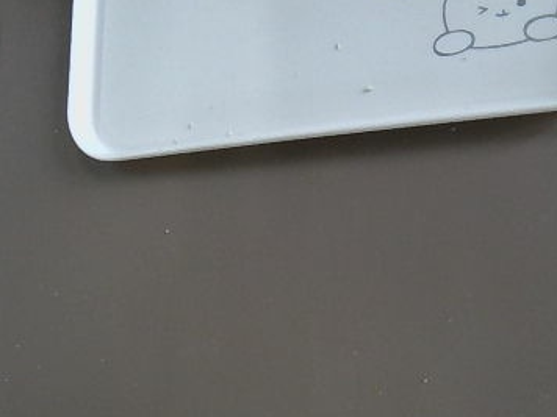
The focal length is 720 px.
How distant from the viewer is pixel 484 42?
345mm

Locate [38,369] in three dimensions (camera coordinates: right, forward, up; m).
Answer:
(-0.146, 0.432, -0.098)

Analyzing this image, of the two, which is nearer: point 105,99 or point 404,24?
point 404,24

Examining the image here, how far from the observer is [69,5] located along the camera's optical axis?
0.468 metres

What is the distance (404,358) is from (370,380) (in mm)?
20

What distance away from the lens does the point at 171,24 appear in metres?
0.427

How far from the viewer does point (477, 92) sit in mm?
342

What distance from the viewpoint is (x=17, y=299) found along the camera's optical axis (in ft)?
1.471

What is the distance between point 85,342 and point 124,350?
2.9 cm

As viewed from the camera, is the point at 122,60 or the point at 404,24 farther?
the point at 122,60

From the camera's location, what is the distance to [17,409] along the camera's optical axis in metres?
0.435

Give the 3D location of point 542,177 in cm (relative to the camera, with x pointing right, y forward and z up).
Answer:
(11.7, 32.6, 1.4)

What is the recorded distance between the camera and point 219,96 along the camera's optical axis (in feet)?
1.328

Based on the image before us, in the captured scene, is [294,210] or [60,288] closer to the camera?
[294,210]

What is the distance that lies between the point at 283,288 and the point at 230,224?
48mm

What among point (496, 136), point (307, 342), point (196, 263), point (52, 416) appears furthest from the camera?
point (52, 416)

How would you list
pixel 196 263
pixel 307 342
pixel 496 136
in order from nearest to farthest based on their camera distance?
pixel 496 136, pixel 307 342, pixel 196 263

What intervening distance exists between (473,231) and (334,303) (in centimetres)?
7.6

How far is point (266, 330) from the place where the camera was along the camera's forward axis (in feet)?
1.218

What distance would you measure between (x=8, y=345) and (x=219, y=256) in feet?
0.523

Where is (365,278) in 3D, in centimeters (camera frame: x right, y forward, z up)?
(4.2, 35.3, -3.5)

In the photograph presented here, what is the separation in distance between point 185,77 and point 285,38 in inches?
2.52

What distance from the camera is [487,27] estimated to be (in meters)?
0.346
